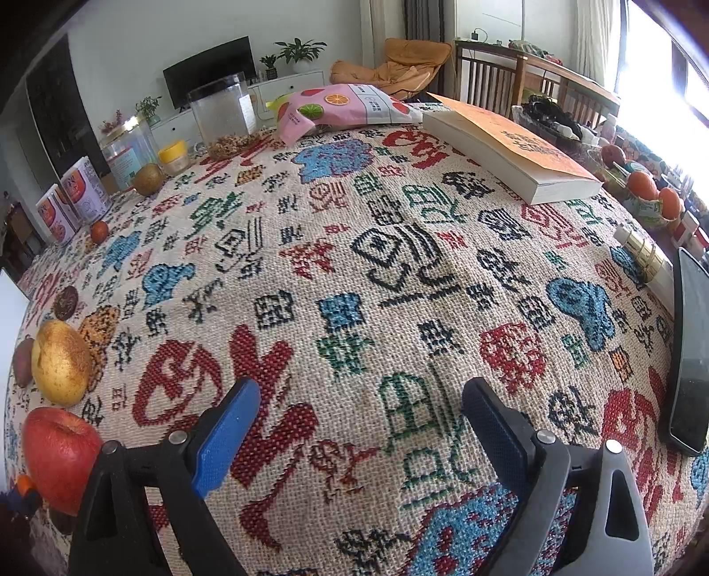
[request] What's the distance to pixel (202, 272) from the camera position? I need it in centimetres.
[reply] 17.8 cm
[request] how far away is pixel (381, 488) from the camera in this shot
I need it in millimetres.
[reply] 95 mm
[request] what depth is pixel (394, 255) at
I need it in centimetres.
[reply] 15.8 cm
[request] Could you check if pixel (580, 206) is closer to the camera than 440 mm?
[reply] yep
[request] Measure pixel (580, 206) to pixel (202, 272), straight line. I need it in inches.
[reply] 13.9 in
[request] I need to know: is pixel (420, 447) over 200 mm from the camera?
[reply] nope
